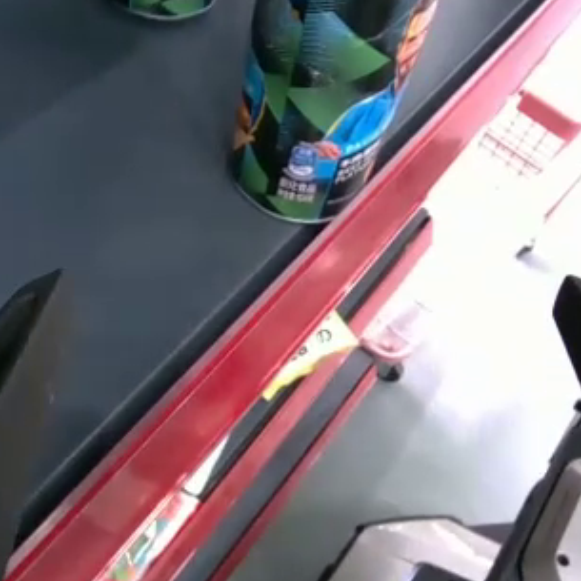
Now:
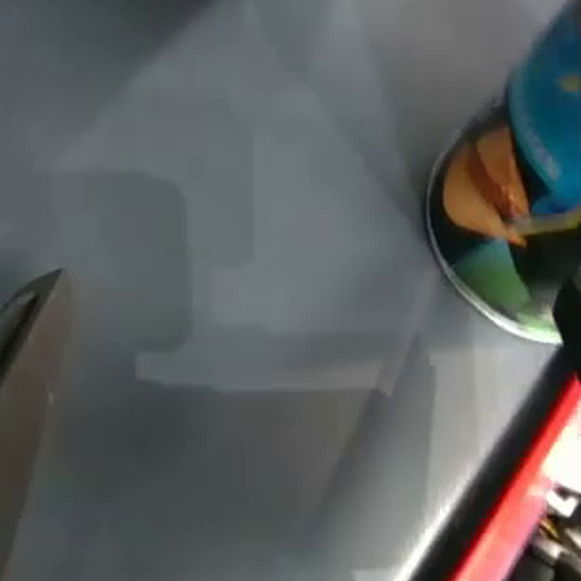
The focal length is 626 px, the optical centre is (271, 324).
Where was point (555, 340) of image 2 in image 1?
[301, 220]
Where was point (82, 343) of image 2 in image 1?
[27, 195]
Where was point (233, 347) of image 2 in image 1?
[112, 202]
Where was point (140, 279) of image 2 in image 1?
[64, 169]
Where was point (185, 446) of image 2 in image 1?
[78, 243]
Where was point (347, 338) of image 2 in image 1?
[177, 203]
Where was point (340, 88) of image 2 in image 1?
[188, 96]
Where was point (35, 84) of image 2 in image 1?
[18, 82]
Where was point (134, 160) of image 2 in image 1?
[68, 119]
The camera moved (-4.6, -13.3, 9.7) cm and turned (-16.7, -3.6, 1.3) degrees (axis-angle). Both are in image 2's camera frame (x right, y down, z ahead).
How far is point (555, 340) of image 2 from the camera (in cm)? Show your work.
Same point in image 1: (301, 220)
Lens distortion: small
Corrected for the turn = (301, 220) rotated by (16.7, 3.6, -1.3) degrees = (341, 14)
Disparity in y = 14 − 340 = -326 px
Pixels from centre = 14 − 324 = -310 px
Depth = (focal length × move down − pixels from centre × move ahead) / disparity = (626 × (-13.3) − (-310) × 9.7) / (-326) = (-8325.8 − (-3007)) / (-326) = -5318.8 / (-326) = 16.3 cm
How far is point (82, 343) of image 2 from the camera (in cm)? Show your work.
Same point in image 1: (27, 195)
Lens distortion: small
Corrected for the turn = (27, 195) rotated by (16.7, 3.6, -1.3) degrees = (42, -2)
Disparity in y = -2 − 343 = -345 px
Pixels from centre = -2 − 324 = -326 px
Depth = (focal length × move down − pixels from centre × move ahead) / disparity = (626 × (-13.3) − (-326) × 9.7) / (-345) = (-8325.8 − (-3162.2)) / (-345) = -5163.6 / (-345) = 15.0 cm
